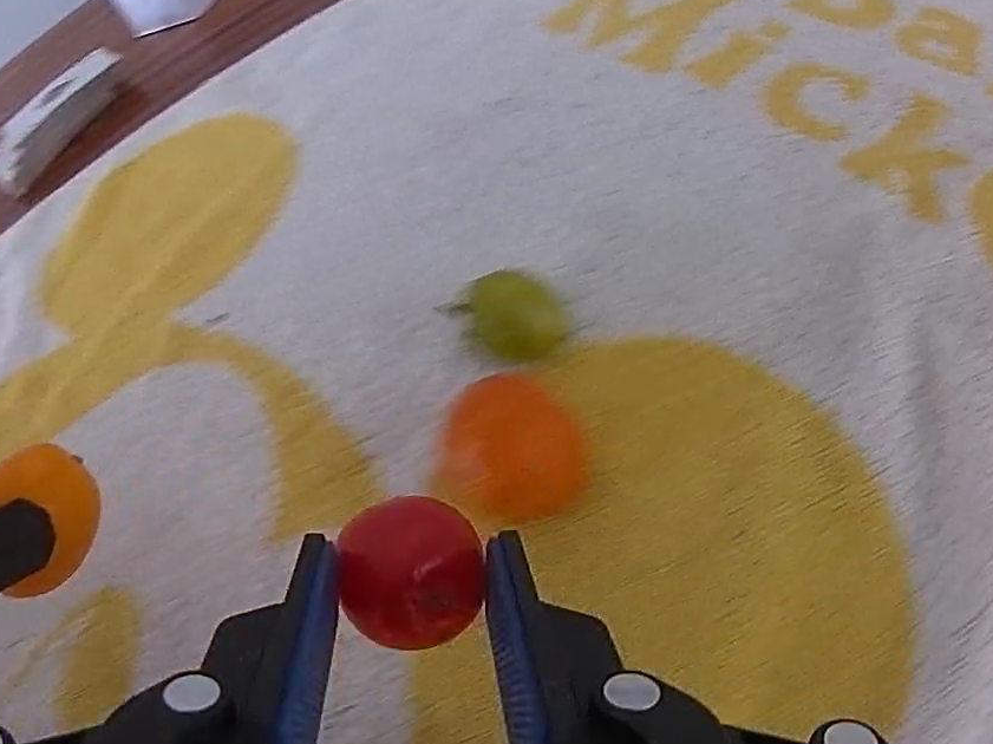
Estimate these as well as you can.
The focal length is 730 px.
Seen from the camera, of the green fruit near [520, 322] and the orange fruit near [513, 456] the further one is the green fruit.
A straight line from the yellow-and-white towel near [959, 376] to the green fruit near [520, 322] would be 13.1 cm long.
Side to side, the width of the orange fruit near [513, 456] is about 3.8 cm.
